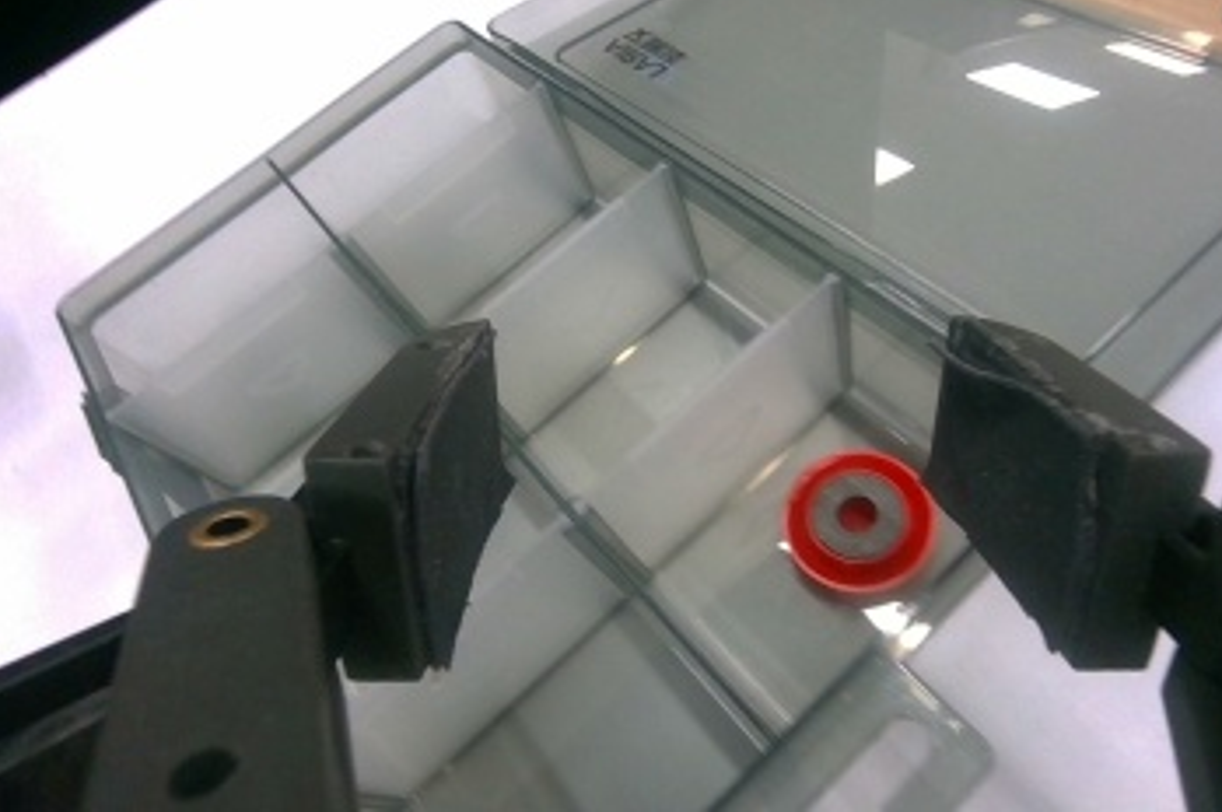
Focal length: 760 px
in the picture, is the lid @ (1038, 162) down or up relative to the red disc? Up.
The red disc narrower than 2 inches? Reply YES or NO. YES.
Keeping the camera still, which direction would the red disc have to move to be centred left-to-right in the image? Answer left or right. Left.
